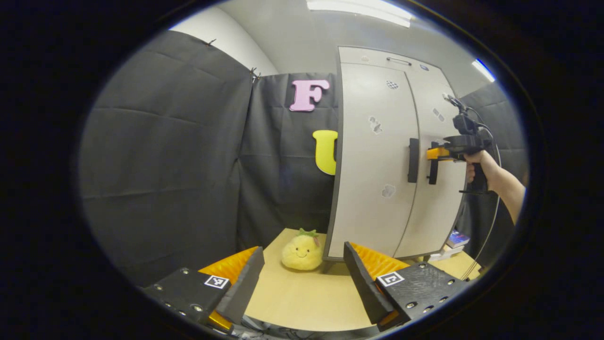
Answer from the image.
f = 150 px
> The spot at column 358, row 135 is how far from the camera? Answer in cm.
Roughly 42.9 cm
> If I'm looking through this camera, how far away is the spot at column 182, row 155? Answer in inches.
Roughly 21.3 in
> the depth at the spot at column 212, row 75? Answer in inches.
Roughly 23.6 in
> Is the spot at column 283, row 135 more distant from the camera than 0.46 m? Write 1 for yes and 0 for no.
1
